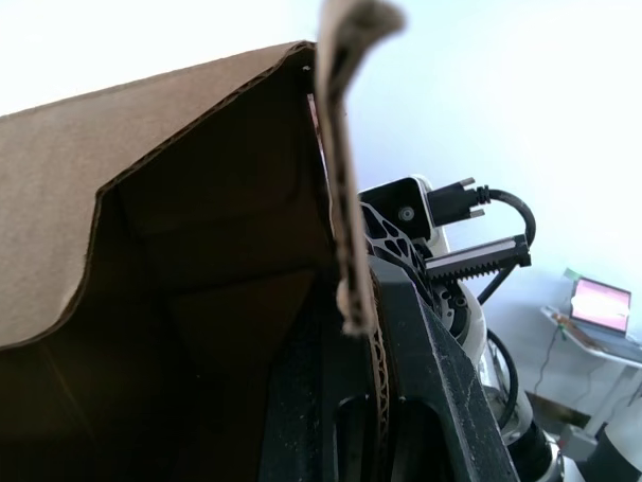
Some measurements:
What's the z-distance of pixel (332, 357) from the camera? about 0.064 metres
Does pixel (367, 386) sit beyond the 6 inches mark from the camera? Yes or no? no
